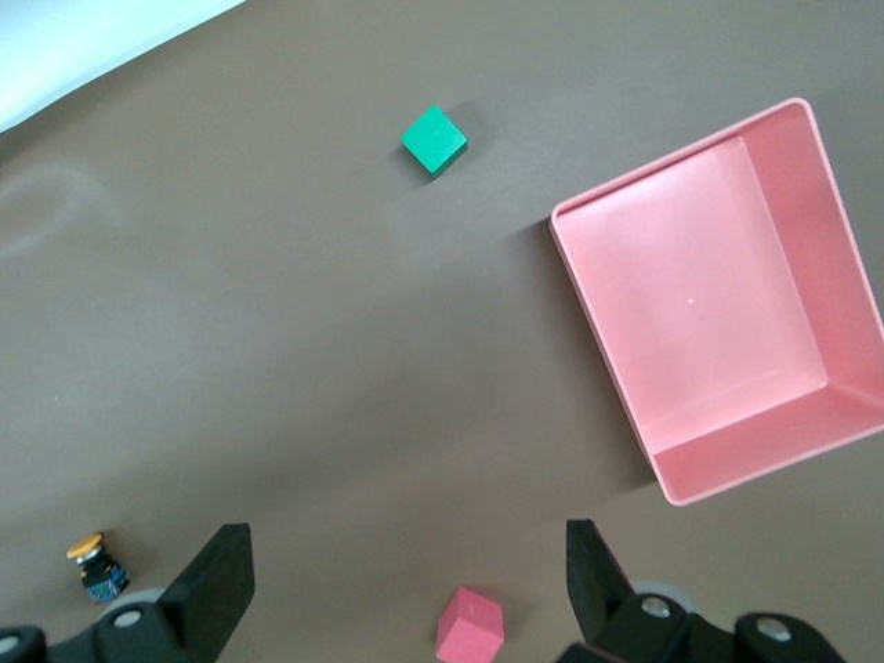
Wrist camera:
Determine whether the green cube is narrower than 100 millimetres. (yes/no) yes
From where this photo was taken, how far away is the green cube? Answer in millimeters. 530 millimetres
